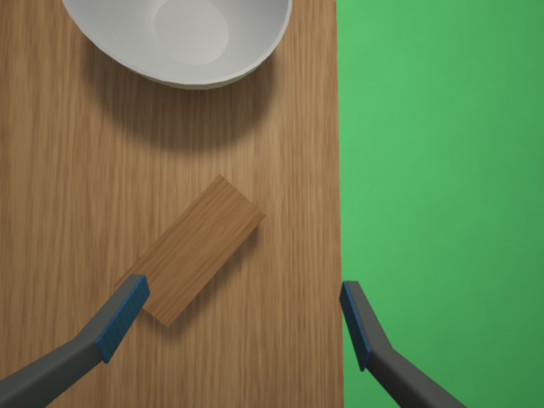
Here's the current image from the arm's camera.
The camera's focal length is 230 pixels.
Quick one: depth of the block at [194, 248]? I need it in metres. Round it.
0.19 m
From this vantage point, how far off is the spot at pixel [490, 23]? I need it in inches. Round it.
12 in
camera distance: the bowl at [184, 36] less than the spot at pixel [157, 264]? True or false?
false
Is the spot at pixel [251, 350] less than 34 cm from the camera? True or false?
true
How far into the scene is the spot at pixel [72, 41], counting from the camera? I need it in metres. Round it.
0.21 m
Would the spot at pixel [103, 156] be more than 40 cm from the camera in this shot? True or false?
false
